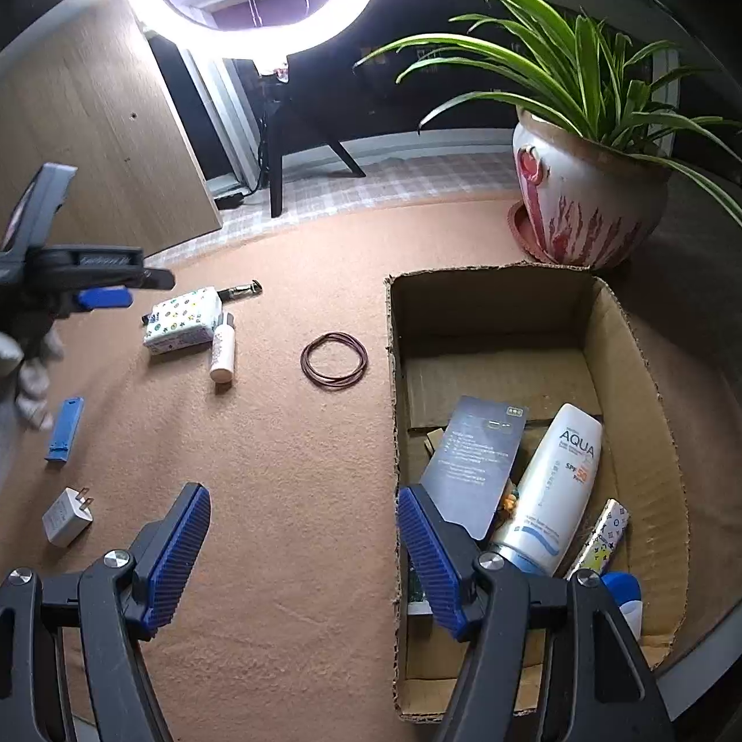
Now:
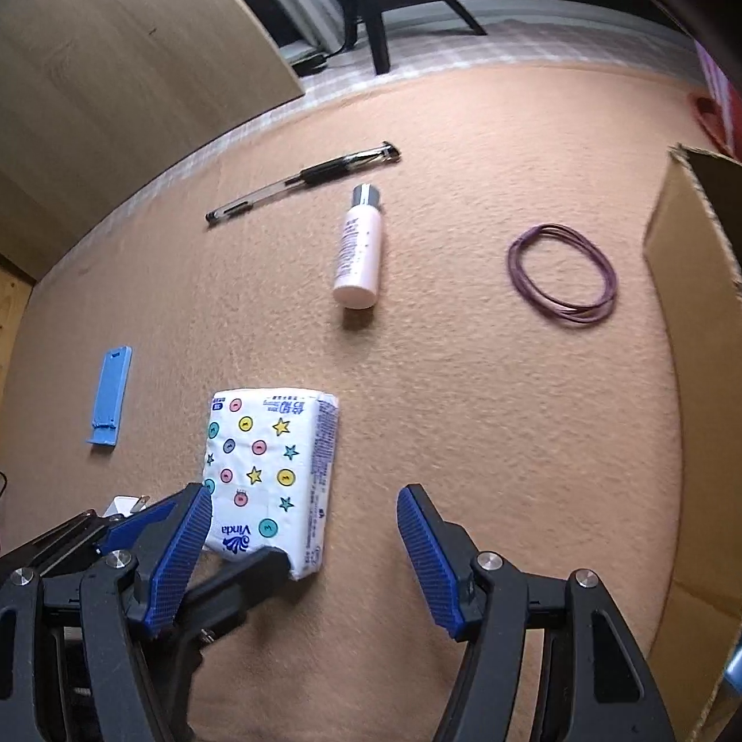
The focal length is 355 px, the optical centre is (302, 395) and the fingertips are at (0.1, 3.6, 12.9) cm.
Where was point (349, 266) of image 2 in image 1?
[217, 359]
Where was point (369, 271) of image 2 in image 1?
[228, 362]
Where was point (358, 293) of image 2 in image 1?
[224, 373]
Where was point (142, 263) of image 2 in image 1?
[96, 340]
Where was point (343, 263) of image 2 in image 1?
[214, 358]
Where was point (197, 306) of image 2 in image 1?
[130, 376]
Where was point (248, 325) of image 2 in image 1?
[160, 390]
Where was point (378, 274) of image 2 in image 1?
[232, 364]
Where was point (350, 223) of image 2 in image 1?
[217, 335]
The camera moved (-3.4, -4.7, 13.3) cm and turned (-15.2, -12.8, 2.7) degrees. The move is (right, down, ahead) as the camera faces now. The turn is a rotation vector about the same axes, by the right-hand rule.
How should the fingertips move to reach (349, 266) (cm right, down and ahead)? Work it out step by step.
In image 1: (217, 359)
Lens distortion: too large to triangulate
Estimated depth ≈ 15.0 cm
Right of the camera ≈ 2.1 cm
Down from the camera ≈ -5.7 cm
From the fingertips = (right, down, depth) - fingertips = (2.1, -5.7, 15.0) - (0.1, 3.6, 12.9) = (2.0, -9.3, 2.1) cm
Would the fingertips close on that exact spot? no
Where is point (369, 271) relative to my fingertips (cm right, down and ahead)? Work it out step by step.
In image 1: (228, 362)
Lens distortion: too large to triangulate
Estimated depth ≈ 14.8 cm
Right of the camera ≈ 2.9 cm
Down from the camera ≈ -5.5 cm
From the fingertips = (right, down, depth) - fingertips = (2.9, -5.5, 14.8) - (0.1, 3.6, 12.9) = (2.8, -9.1, 1.9) cm
Would the fingertips close on that exact spot? no
